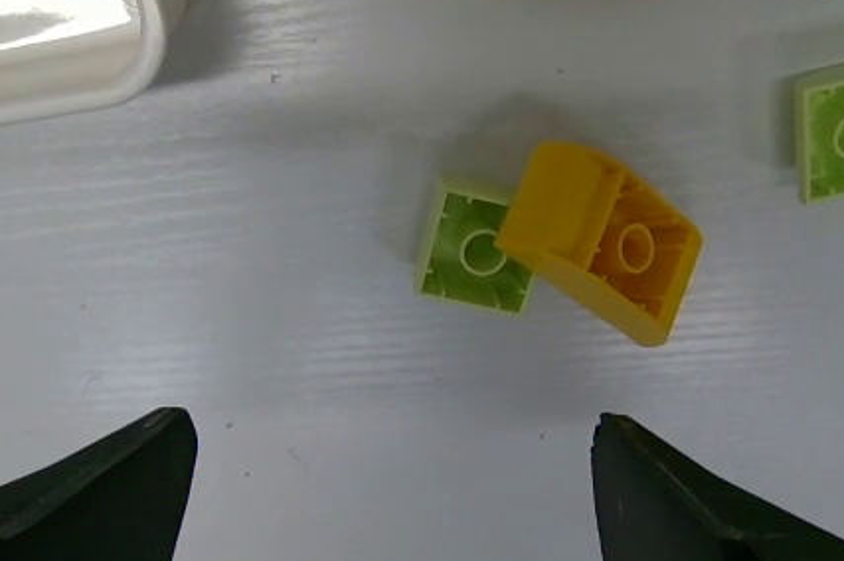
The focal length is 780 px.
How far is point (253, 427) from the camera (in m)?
0.254
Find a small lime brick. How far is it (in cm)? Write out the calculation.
Position in the image: (475, 247)
Edge pixels: (469, 302), (492, 192)
Apparent size = sqrt((492 - 469)^2 + (302 - 192)^2) = 112 px
True size: about 3.1 cm
Distance from the camera = focal length * true size / apparent size = 780 * 3.1 / 112 = 21.6 cm
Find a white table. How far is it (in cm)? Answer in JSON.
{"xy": [275, 457], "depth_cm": 25.9}
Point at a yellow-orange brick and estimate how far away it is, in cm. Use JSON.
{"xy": [603, 240], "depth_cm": 20.4}
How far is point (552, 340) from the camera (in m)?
0.247
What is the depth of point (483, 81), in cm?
21.4
